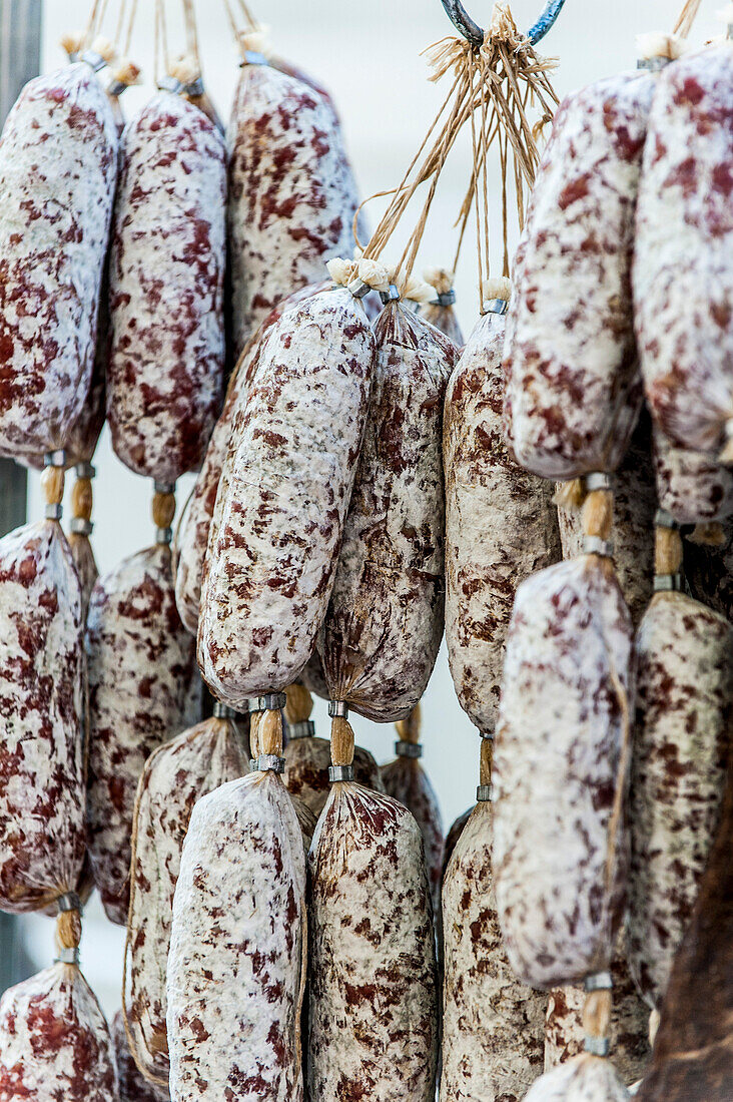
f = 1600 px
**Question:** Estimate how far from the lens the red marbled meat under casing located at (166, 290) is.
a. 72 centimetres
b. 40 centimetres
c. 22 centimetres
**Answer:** a

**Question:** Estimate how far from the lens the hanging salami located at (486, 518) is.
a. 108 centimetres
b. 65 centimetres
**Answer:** b

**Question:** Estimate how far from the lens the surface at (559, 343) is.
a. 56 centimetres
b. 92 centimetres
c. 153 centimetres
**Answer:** a

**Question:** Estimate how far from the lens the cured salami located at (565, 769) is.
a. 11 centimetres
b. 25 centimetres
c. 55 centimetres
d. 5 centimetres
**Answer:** c

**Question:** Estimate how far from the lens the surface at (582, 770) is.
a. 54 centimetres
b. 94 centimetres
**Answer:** a

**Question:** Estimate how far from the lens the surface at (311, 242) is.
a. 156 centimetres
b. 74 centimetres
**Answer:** b

